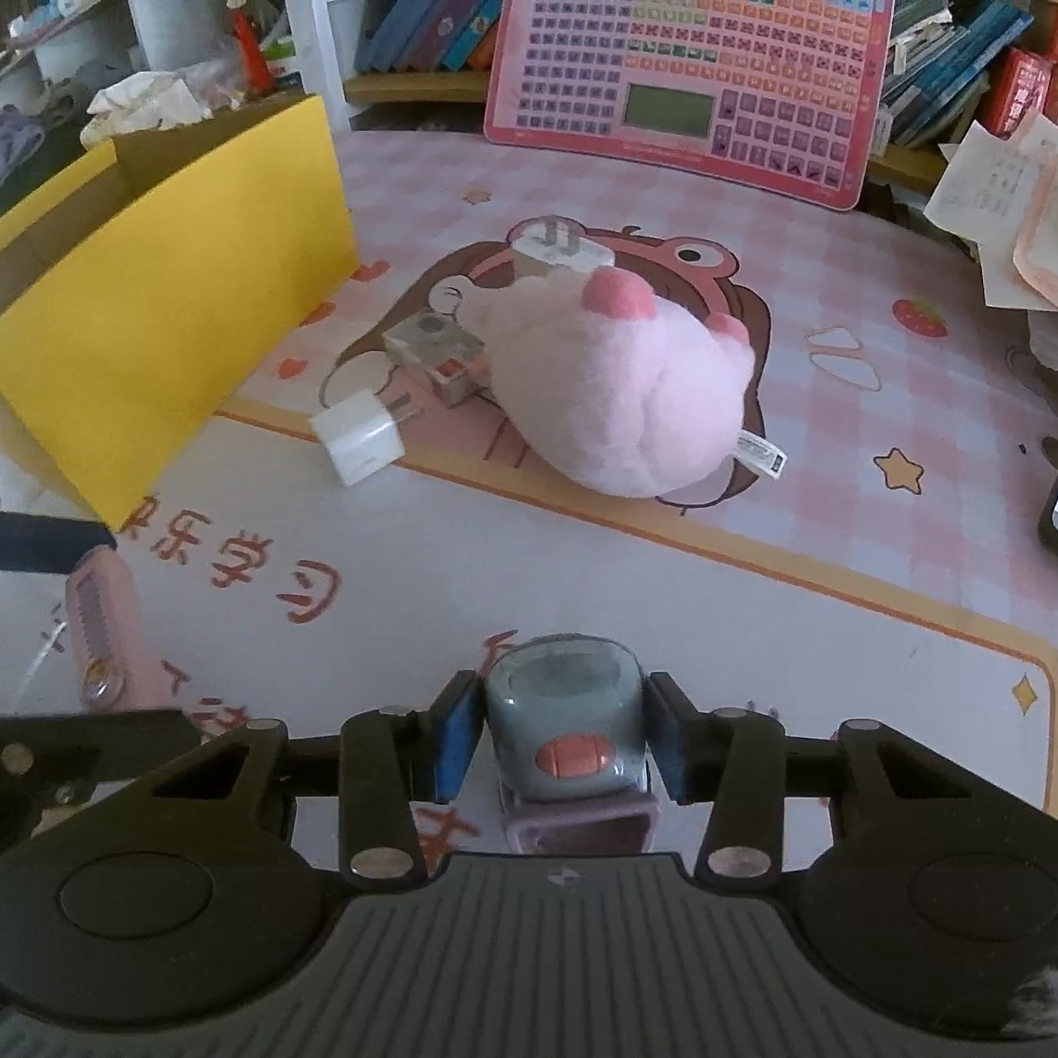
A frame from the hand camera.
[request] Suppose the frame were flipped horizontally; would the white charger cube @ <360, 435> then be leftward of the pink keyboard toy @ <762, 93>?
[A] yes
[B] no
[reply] B
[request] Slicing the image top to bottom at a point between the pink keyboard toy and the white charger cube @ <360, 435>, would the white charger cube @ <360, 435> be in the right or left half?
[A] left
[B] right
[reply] A
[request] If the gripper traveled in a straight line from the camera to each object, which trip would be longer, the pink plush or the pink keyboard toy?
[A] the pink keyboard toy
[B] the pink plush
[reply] A
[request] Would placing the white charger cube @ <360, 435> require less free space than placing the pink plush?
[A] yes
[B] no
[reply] A
